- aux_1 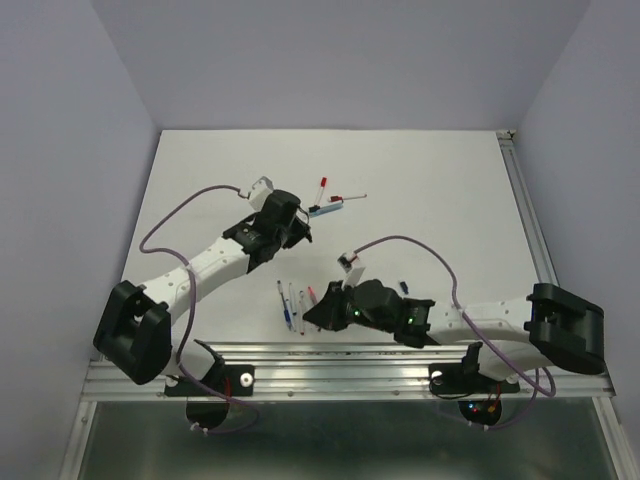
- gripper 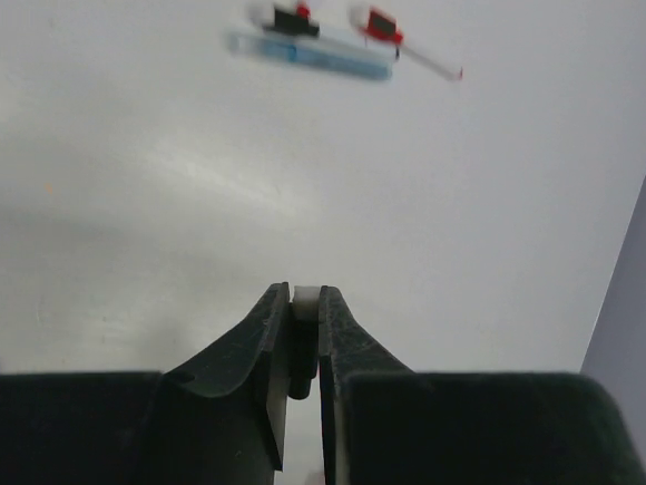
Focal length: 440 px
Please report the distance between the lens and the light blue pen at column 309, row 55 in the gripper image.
Approx. 27.1 centimeters
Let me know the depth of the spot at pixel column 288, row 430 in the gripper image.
Approx. 10.8 centimeters
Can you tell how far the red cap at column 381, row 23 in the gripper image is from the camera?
Approx. 29.7 centimeters
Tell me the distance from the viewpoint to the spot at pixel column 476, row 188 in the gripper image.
Approx. 39.8 centimeters
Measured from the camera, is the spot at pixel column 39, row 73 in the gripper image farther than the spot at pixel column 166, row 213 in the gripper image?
No
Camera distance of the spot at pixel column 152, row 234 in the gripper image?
Approx. 23.9 centimeters
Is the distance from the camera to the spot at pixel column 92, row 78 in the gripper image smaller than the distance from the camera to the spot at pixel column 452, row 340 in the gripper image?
Yes
